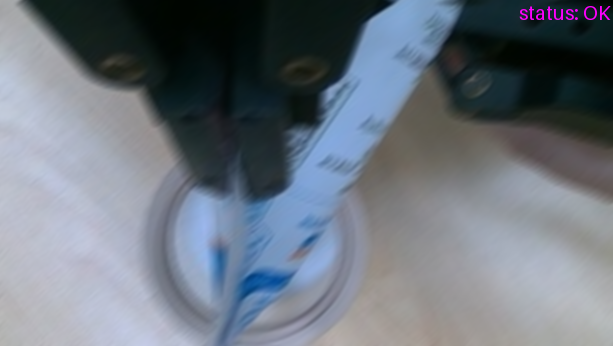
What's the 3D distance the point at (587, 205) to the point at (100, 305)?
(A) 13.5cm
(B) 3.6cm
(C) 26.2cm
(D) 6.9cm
C

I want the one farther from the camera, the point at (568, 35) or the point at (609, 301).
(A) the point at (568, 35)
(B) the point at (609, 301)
B

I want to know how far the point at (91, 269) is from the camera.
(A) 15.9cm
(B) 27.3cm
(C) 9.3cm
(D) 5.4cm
B

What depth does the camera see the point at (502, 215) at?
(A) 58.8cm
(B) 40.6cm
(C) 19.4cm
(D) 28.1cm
D

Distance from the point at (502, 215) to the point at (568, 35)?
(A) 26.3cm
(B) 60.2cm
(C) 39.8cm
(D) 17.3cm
D

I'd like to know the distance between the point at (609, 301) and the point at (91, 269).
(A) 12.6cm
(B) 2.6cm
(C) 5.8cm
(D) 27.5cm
D

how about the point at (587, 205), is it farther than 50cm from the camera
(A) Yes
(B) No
B

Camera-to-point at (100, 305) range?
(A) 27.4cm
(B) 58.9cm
A

